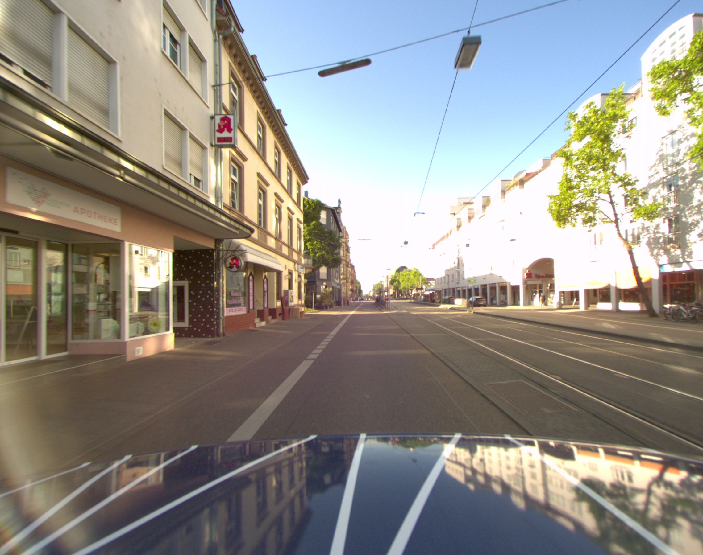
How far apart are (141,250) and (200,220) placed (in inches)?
62.7

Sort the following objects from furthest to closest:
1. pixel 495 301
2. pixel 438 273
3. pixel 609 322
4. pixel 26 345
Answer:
pixel 438 273, pixel 495 301, pixel 609 322, pixel 26 345

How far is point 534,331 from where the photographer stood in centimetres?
1247

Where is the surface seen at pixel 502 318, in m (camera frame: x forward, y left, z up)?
(18.82, -10.47, -2.83)

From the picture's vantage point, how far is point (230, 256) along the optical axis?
1071 cm

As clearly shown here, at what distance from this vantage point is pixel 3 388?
4644mm

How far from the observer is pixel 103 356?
250 inches

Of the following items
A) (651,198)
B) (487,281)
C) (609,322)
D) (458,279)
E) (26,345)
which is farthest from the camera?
(458,279)

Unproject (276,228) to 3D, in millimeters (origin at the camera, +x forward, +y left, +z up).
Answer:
(18369, 4691, 3055)

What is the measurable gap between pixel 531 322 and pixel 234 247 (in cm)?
1556

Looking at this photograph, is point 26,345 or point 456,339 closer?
point 26,345

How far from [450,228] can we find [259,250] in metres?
59.8

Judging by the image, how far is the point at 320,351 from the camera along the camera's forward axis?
868 centimetres

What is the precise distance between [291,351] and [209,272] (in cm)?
418

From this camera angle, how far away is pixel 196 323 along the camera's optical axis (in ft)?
33.0

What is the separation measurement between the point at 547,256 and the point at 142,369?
3721cm

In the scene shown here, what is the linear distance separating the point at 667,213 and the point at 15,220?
2984cm

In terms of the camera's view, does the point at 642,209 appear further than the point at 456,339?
Yes

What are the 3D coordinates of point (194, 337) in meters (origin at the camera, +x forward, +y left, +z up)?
(10.00, 5.48, -2.13)

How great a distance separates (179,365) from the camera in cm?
687

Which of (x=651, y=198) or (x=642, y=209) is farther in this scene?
(x=651, y=198)

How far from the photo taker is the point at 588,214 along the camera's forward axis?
20225 mm

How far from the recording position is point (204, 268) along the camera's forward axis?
10.2 meters
